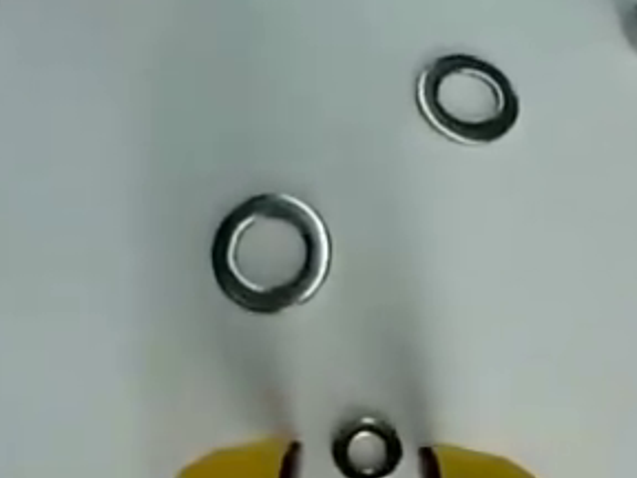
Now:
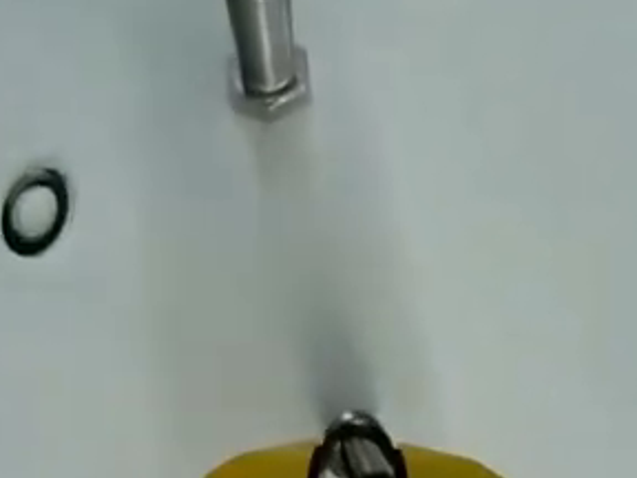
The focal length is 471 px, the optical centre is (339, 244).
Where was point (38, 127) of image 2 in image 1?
[431, 11]
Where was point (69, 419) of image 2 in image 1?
[530, 332]
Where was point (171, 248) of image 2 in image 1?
[619, 154]
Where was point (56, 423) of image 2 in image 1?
[511, 340]
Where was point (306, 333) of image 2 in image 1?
out of view
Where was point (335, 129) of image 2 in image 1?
out of view
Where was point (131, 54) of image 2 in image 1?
out of view
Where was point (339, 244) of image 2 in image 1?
out of view
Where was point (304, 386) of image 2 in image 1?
out of view
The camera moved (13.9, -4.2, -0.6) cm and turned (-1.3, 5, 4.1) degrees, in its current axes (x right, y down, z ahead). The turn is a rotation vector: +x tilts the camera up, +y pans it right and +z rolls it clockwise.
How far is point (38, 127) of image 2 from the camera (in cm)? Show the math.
Same point in image 1: (431, 11)
Lens distortion: too large to triangulate
Depth ~ 16.3 cm
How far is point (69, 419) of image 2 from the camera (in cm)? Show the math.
Same point in image 1: (530, 332)
Lens distortion: too large to triangulate
Depth ~ 13.7 cm
